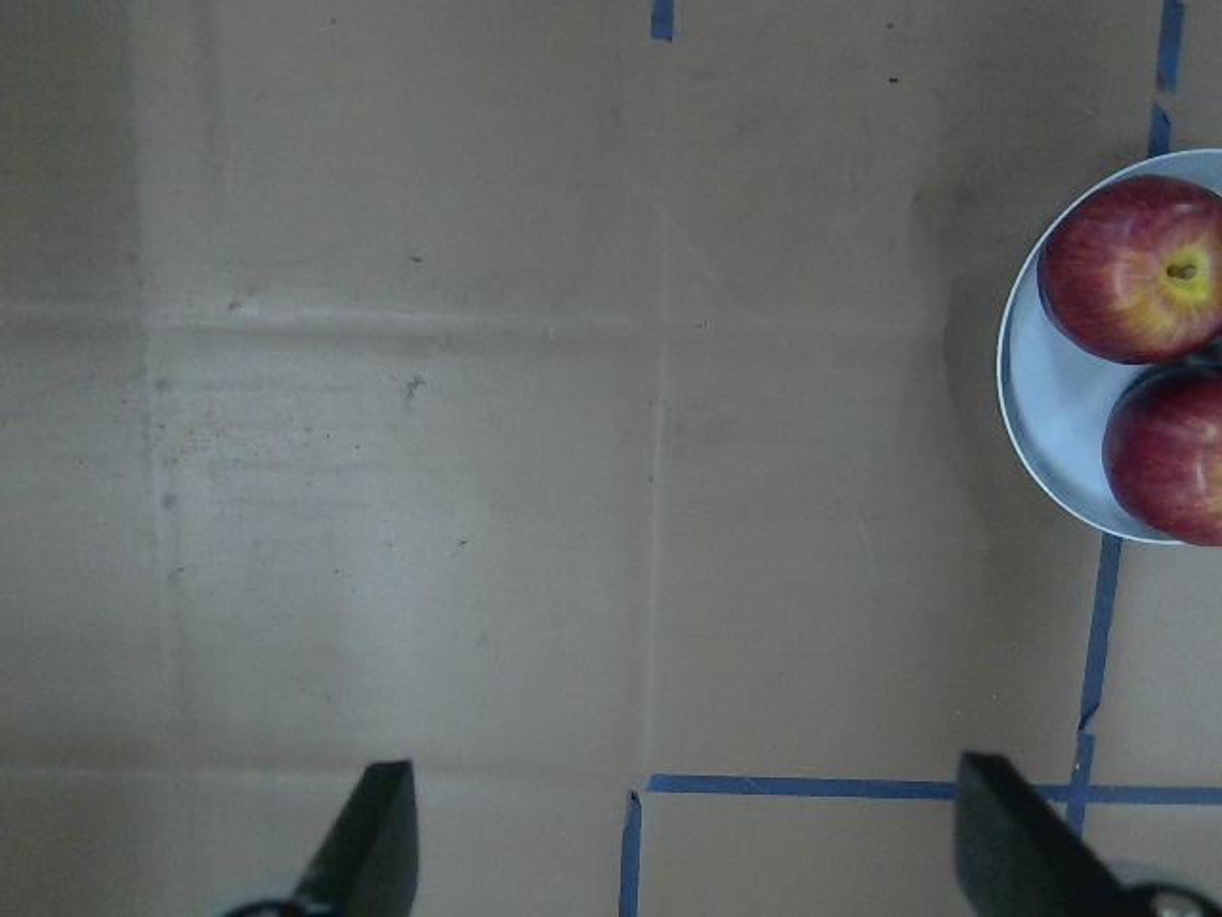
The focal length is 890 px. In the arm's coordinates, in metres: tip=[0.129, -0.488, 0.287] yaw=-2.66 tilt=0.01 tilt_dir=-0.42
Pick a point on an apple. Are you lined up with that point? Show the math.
Apple: pixel (1131, 262)
Going straight down, the gripper lands at: (644, 514)
Error right in the image ~ 0.196 m
Error up in the image ~ 0.110 m
Image right, in the arm's axes = (cos(yaw), sin(yaw)) = (cos(-2.66), sin(-2.66)) = (-0.886, -0.463)
Image up, in the arm's axes = (-sin(yaw), cos(yaw)) = (0.463, -0.886)
Move = error right * image right + error up * image up = 0.196 * (-0.886, -0.463) + 0.110 * (0.463, -0.886) = (-0.123, -0.188) m
New position = tip + move = (0.129, -0.488) + (-0.123, -0.188) = (0.006, -0.676) m
Length of the move = sqrt((-0.123)**2 + (-0.188)**2) = 0.225 m
Lined up (within 0.02 m)? 0.225 >= 0.02, so no
